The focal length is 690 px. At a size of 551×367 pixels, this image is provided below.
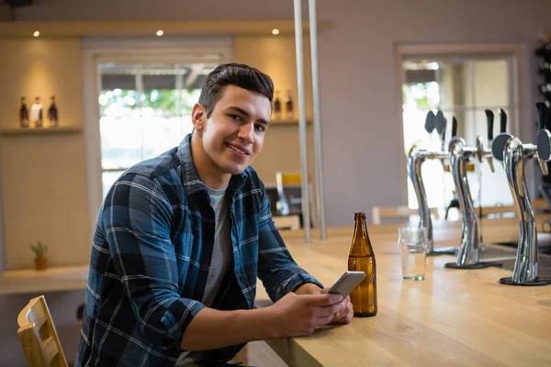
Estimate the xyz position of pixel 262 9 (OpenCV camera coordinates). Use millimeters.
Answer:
(-107, -1392, 5520)

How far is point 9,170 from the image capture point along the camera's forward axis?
5004mm

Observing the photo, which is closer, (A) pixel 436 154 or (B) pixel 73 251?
(A) pixel 436 154

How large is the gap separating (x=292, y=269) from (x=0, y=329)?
155 inches

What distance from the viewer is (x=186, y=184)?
1403 mm

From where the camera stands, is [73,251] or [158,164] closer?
[158,164]

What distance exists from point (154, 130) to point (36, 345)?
4228 mm

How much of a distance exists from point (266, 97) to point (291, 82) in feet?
12.8

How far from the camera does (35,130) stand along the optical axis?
16.3 feet

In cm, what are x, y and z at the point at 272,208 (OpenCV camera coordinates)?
(-2, 19, 521)

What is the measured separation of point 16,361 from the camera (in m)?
4.83

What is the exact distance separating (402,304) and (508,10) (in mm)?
5262

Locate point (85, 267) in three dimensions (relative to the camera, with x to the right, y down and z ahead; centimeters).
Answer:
(-136, 60, 494)

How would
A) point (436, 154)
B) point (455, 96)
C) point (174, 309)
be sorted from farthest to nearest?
point (455, 96)
point (436, 154)
point (174, 309)

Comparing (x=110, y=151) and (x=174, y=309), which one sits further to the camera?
(x=110, y=151)

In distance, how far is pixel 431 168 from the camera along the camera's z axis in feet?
20.1

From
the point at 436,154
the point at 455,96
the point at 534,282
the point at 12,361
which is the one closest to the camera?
the point at 534,282

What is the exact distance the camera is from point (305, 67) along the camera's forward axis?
547 centimetres

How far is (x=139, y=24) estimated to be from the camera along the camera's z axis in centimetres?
502

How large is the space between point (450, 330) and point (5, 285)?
148 inches

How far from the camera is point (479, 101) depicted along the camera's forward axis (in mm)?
5895

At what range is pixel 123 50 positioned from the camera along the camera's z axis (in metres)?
5.25

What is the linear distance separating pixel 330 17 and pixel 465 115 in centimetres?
141
